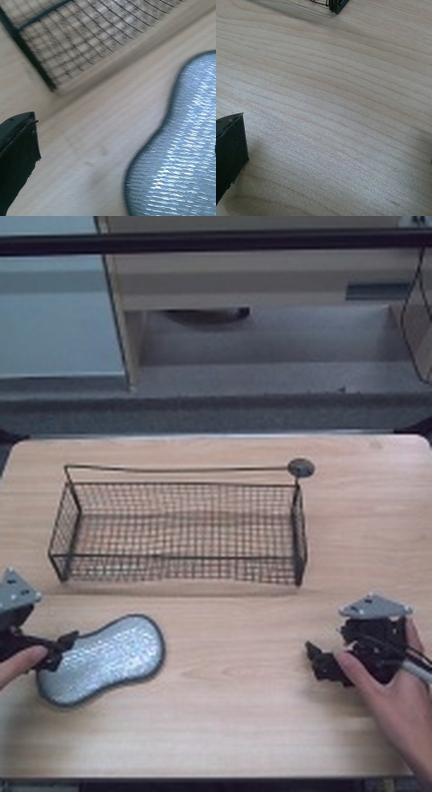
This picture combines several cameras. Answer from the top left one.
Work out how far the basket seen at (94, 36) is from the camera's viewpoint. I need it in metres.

around 0.23 m

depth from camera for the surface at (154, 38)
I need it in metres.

around 0.22 m

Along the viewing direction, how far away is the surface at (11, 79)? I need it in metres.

around 0.22 m

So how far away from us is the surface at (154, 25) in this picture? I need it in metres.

around 0.22 m

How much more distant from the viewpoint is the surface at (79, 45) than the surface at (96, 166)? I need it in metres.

around 0.06 m

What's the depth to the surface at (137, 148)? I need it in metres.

around 0.17 m

